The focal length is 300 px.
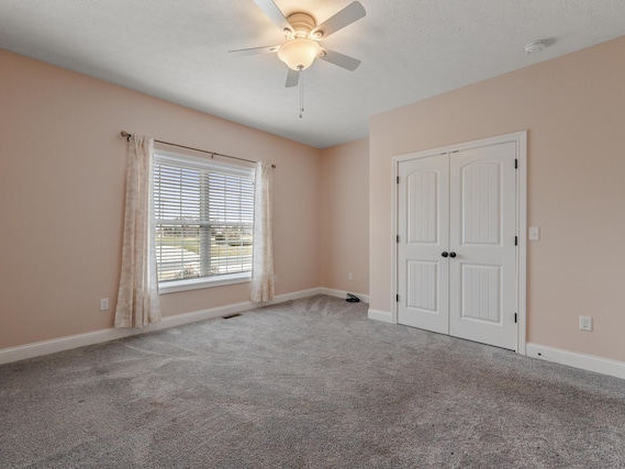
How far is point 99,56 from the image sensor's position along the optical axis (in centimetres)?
273

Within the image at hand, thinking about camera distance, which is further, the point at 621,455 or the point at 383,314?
the point at 383,314

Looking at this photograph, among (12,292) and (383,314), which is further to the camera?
(383,314)

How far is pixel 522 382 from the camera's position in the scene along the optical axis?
244cm

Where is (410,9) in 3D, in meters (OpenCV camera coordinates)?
(0.70, -1.61, 2.20)

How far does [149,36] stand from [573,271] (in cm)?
417

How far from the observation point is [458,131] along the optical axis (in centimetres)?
347

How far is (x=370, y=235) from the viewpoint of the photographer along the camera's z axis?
4.27m

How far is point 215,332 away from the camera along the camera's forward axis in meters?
3.55

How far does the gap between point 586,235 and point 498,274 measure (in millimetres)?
774

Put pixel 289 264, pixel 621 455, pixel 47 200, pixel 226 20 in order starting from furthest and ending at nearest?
pixel 289 264 > pixel 47 200 > pixel 226 20 > pixel 621 455

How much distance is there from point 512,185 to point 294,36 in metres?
2.49

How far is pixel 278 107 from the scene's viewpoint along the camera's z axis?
3868 millimetres

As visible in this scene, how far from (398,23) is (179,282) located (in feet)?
11.9

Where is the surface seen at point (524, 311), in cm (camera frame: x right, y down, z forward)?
(205, 75, 303)

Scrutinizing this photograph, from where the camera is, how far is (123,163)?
11.0 ft

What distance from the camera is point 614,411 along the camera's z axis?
207 cm

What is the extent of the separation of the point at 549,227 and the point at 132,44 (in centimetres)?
409

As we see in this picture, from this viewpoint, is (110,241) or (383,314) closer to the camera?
(110,241)

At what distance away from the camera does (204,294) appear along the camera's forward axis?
4105 mm

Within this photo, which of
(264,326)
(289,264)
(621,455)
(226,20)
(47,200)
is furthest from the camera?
(289,264)

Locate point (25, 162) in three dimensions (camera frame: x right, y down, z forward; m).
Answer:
(-2.65, -0.67, 2.71)

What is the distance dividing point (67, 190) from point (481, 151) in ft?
14.1
